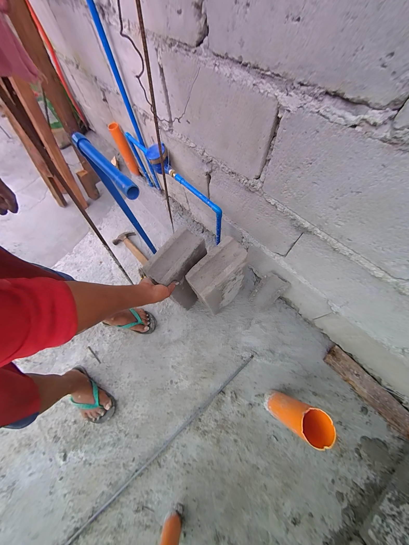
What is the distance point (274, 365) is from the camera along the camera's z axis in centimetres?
79.0

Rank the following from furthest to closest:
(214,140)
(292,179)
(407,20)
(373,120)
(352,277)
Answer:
(214,140), (352,277), (292,179), (373,120), (407,20)

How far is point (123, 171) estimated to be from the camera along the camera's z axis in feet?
4.252

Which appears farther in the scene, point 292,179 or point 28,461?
point 28,461

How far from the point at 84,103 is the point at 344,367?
2.094 m

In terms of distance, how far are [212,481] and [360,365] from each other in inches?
27.96

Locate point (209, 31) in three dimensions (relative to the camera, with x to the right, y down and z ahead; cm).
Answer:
(1.0, -48.4, 36.7)

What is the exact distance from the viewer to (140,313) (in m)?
0.874

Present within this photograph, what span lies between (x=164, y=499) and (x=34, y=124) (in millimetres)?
1611

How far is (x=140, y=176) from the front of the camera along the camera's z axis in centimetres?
125.3

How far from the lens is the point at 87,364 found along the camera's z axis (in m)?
0.826

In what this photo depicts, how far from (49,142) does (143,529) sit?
5.318ft

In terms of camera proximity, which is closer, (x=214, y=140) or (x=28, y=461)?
(x=214, y=140)

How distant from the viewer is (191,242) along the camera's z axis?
590mm

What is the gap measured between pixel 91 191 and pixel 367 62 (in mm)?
1369

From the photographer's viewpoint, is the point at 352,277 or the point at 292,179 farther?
the point at 352,277

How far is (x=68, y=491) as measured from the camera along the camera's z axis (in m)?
0.652

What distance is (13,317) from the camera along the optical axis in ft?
0.702

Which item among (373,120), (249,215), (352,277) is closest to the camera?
(373,120)

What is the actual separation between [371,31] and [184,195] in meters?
0.815

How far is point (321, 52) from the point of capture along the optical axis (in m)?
0.264

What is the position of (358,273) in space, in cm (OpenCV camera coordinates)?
(38.3, 0.4, 45.5)

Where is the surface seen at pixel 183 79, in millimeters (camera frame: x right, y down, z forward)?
(-55, -511, 485)
